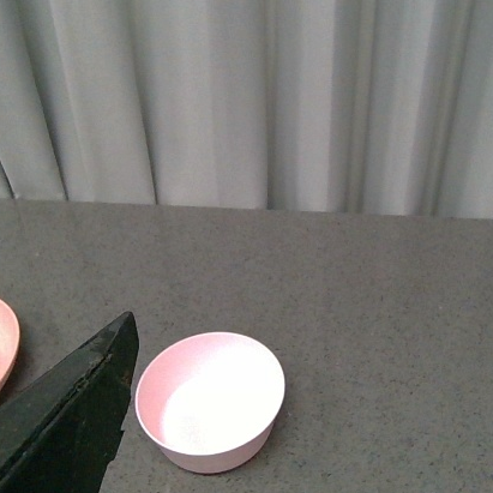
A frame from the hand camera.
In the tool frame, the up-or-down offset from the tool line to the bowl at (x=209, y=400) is 0.29 m down.
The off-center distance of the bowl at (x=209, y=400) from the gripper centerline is 0.08 m to the left.
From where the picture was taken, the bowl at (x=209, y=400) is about 0.43 m away.
